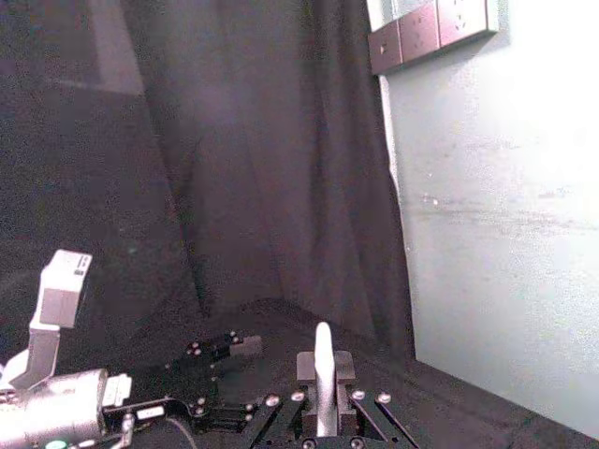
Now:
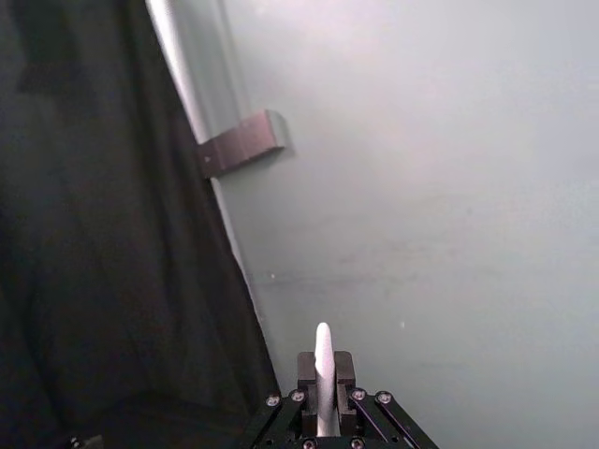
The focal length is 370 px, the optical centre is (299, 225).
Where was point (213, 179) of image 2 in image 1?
[382, 77]
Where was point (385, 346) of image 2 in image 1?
[581, 314]
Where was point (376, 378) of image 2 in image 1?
[553, 348]
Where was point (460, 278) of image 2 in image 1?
out of view
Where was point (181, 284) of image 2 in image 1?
[327, 194]
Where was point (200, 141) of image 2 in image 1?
[375, 26]
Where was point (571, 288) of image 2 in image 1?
out of view
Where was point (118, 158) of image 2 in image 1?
[282, 40]
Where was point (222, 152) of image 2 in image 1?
[403, 41]
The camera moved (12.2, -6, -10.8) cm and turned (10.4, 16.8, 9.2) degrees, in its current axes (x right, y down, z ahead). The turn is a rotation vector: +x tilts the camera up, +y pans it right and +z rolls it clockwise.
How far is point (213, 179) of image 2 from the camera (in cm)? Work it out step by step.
Match in image 1: (382, 77)
Lens distortion: small
Without the rotation = (382, 77) rotated by (-10.4, -16.8, -9.2) degrees = (253, 150)
Shift in x = 253 − 213 = 40 px
Pixels from centre = 253 − 299 = -46 px
Depth = (focal length × move right − pixels from centre × move ahead) ÷ shift = (370 × 12.2 − (-46) × (-10.8)) ÷ 40 = (4514 − 496.8) ÷ 40 = 4017.2 ÷ 40 = 100.4 cm
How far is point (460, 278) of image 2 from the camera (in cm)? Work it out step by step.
Match in image 1: out of view, so can't triangulate
Depth by eye ≈ 68.6 cm
